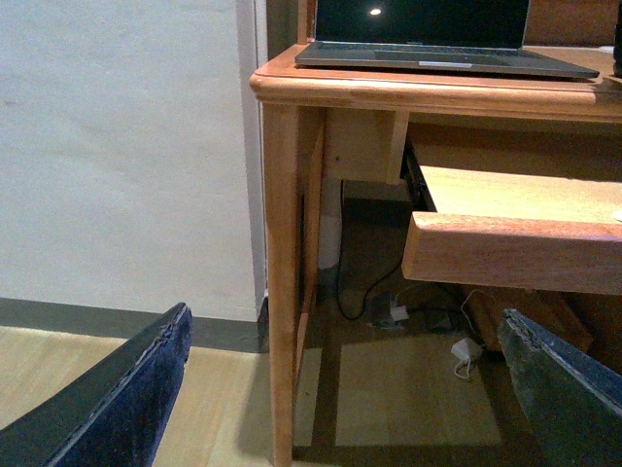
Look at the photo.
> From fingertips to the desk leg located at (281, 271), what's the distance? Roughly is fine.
40cm.
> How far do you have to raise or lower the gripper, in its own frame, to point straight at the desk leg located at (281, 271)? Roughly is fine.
Down: 22cm.
